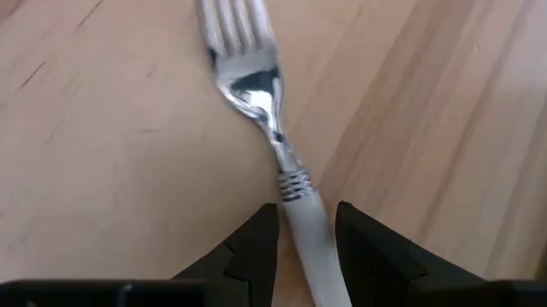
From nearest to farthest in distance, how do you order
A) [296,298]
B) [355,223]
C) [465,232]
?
[355,223] → [296,298] → [465,232]

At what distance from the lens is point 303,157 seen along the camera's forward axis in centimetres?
11.3

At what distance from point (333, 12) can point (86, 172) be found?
0.103 m

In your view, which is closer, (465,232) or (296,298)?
(296,298)

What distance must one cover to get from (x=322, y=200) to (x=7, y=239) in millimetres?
97

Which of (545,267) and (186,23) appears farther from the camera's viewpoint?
(545,267)

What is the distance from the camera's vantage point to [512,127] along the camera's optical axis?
0.141 m

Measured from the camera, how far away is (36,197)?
3.56 inches

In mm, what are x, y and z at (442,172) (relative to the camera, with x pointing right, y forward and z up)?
(71, 128, -8)

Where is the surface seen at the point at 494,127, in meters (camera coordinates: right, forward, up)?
(0.100, 0.138, 0.012)

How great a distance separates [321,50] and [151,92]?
62mm

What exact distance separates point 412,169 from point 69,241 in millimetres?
123

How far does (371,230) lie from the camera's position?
0.082m

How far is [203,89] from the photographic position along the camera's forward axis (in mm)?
105

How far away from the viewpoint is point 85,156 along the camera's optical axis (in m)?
0.095

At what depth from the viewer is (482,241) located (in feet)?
0.432

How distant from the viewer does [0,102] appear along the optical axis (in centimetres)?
9.0

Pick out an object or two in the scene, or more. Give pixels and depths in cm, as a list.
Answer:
- shiny silver fork (262, 101): 10.5 cm
